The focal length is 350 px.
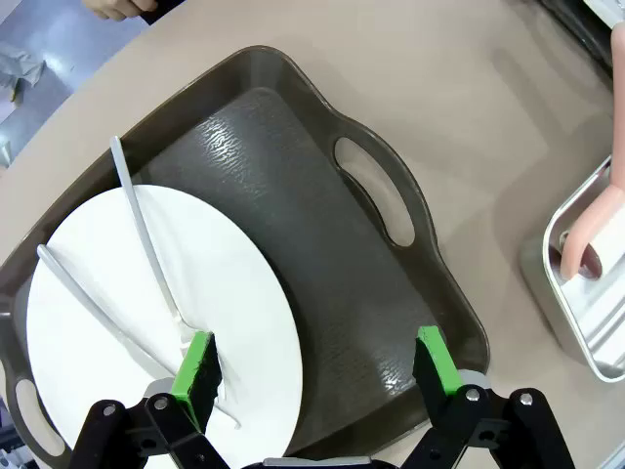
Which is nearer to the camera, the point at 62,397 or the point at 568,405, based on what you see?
the point at 568,405

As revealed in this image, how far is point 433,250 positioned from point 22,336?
1.276 ft

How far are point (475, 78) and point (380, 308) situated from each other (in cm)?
19.6

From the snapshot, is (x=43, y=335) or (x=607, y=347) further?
(x=43, y=335)

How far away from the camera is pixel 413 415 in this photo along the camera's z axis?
0.20 metres

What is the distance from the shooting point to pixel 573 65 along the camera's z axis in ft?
0.77

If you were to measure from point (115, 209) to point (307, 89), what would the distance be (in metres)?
0.17

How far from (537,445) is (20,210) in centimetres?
43.9

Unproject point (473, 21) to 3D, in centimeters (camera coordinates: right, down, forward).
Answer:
(14.3, -19.4, 25.1)

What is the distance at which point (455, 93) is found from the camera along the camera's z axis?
0.807ft

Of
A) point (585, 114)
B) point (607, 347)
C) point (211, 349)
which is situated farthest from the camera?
point (585, 114)

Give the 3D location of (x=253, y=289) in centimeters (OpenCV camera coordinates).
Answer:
(-3.8, 3.2, 22.5)

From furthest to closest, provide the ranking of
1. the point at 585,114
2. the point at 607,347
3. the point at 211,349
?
the point at 585,114
the point at 607,347
the point at 211,349

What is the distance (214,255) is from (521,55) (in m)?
0.30

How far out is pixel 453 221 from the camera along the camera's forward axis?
236 millimetres

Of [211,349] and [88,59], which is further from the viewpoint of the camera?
[88,59]

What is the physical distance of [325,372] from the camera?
0.23m

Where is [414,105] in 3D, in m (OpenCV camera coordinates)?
(0.078, -0.102, 0.249)

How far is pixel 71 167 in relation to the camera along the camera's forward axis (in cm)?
28.2

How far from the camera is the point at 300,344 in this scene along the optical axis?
0.24 meters

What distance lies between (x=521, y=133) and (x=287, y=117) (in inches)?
7.25

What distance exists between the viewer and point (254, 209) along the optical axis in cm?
25.1

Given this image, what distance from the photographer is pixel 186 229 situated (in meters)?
0.23
